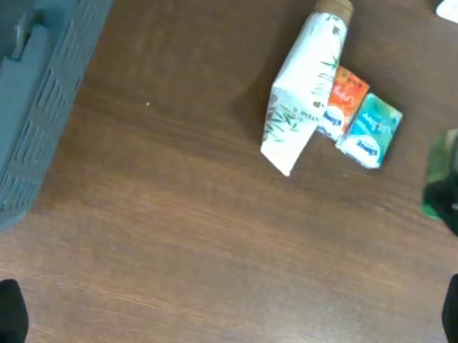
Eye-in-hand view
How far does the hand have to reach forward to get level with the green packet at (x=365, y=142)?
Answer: 373 millimeters
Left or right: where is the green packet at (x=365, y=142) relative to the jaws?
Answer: Right
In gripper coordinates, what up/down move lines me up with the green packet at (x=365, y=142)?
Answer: 133 millimeters down
